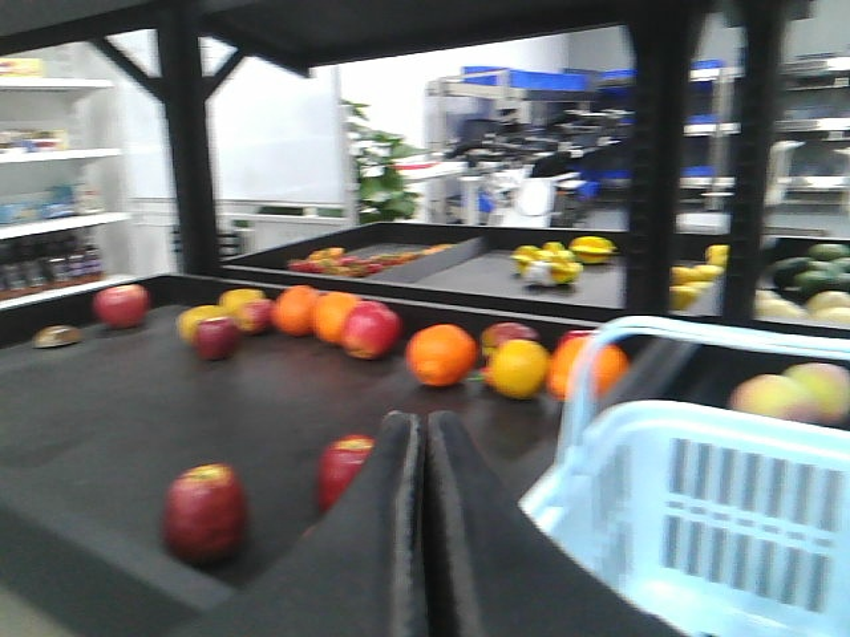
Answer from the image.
### Report the depth value at the basket @ (719, 511). Report lengths in mm.
487 mm

### Which way should you move, and how far in each direction, so you point directly at the basket @ (719, 511)? Report lengths in mm.
right by 222 mm and down by 250 mm

